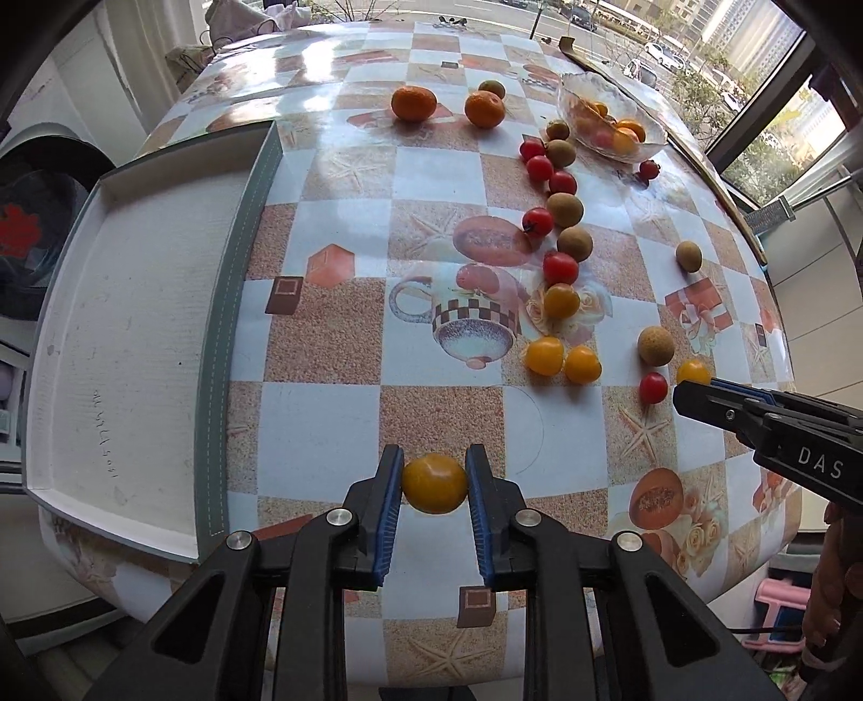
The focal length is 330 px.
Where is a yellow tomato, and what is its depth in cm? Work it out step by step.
Position in the image: (543, 356)
Opposite edges: (543, 337), (543, 375)
Size in the image = 375 - 337 = 38 px
Actual size ~ 2.0 cm
Distance from the camera = focal length * actual size / size in the image = 330 * 2.0 / 38 = 17.4 cm
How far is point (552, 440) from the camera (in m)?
0.16
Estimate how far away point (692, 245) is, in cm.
19.4
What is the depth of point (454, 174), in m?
0.20
